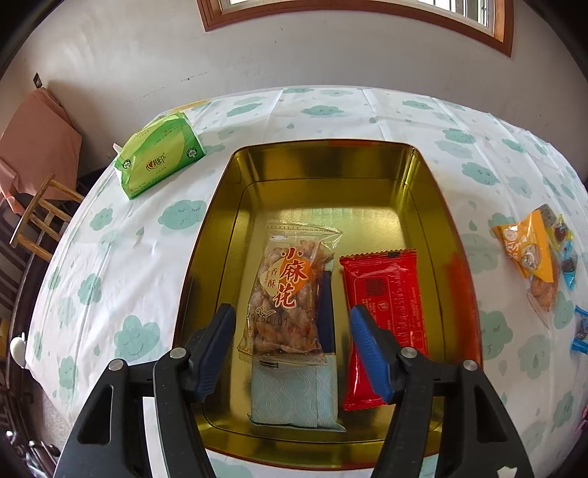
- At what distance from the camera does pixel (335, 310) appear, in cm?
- Approximately 16.0 centimetres
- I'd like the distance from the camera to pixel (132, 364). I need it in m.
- Approximately 0.149 metres
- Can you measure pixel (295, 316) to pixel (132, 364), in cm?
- Approximately 16.5 centimetres
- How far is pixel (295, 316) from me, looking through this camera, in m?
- Approximately 0.123 metres
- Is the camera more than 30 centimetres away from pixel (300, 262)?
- No
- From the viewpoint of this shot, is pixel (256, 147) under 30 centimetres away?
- Yes
